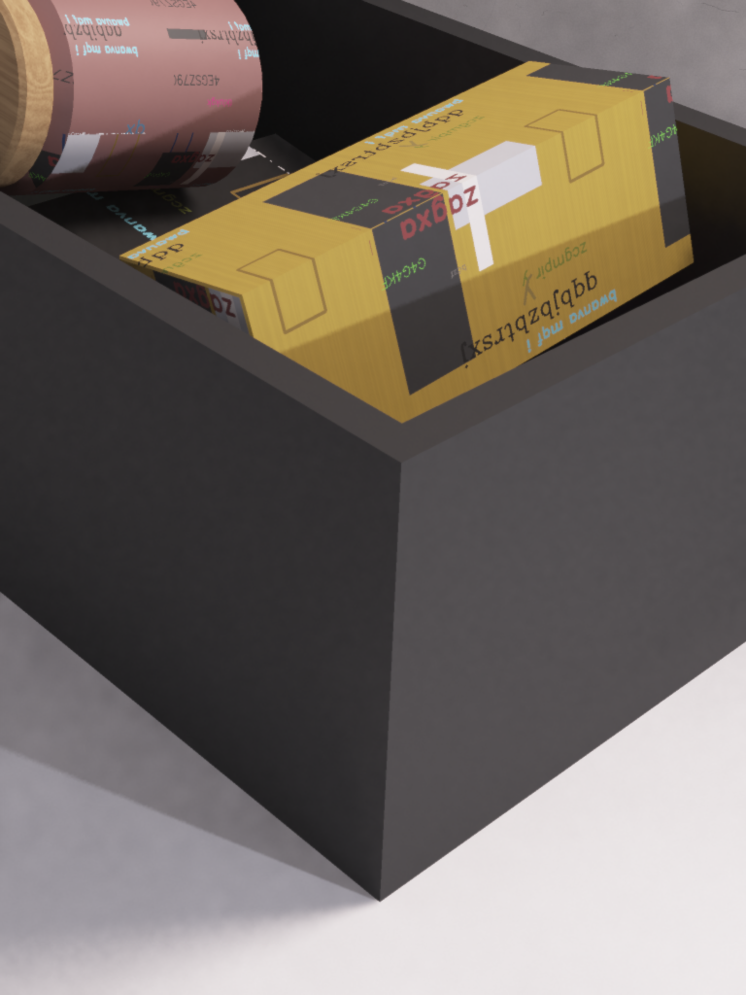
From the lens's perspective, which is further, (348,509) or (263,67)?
(263,67)

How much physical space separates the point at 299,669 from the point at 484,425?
0.109 meters

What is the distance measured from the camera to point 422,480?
1.531ft

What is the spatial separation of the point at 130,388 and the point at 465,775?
165mm

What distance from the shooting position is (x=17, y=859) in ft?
1.849

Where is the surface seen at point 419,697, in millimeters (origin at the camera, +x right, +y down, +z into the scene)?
(14, 60, 515)

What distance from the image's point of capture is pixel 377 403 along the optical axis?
1.864ft

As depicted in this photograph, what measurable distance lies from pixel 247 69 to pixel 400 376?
0.583 ft

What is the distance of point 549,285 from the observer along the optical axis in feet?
1.980

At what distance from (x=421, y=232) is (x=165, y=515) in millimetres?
124

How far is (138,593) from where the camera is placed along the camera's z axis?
0.594m

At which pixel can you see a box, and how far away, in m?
(450,236), 0.568 m

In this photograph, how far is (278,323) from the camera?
0.534m

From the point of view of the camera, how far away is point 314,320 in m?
0.542

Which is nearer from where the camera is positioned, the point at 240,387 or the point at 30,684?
the point at 240,387

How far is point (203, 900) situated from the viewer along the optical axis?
1.810 ft

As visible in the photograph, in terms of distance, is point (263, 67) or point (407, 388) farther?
point (263, 67)

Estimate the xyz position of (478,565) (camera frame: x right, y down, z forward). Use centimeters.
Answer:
(3.1, 2.0, 50.6)
